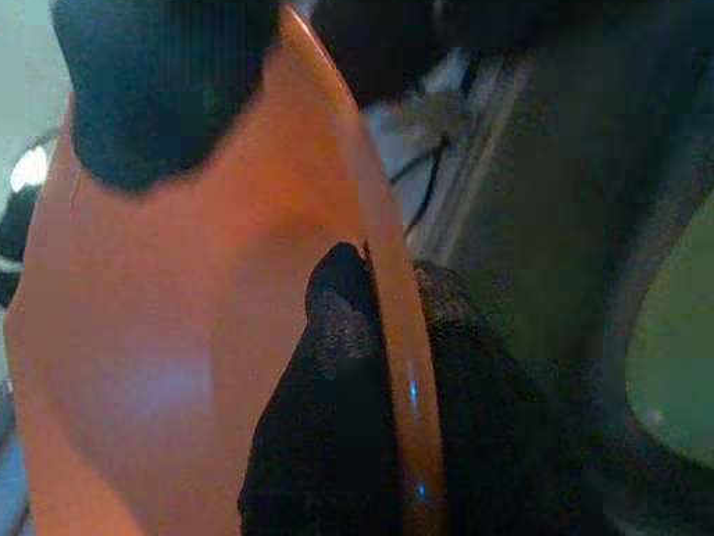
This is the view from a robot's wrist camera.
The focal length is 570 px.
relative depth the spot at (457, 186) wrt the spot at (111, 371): 0.267 m
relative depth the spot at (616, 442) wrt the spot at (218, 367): 0.199 m
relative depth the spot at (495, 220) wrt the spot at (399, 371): 0.382 m
